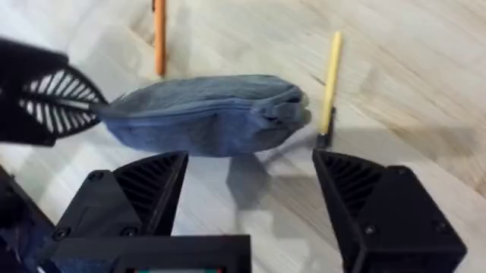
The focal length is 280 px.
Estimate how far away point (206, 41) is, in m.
0.346
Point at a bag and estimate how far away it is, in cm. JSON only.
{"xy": [230, 116], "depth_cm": 25.6}
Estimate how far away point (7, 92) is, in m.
0.228
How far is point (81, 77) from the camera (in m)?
0.279
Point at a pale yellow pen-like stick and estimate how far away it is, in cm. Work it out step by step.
Position in the image: (338, 37)
Edge pixels: (323, 133), (338, 32)
Size in pixels = sqrt((338 - 323)^2 + (133 - 32)^2) = 102 px
Real size: about 11.1 cm
Depth = focal length * real size / size in pixels = 280 * 11.1 / 102 = 30.5 cm
